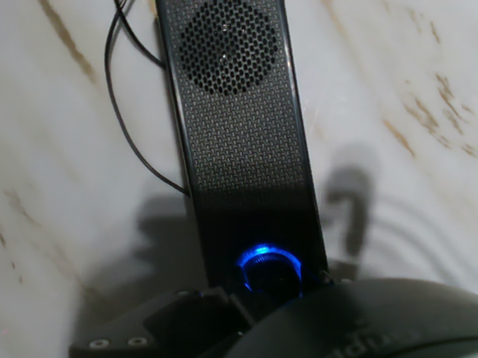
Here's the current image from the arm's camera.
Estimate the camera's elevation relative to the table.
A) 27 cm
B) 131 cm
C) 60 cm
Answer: A)
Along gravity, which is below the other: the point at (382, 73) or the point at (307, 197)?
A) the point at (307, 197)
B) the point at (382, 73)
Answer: B)
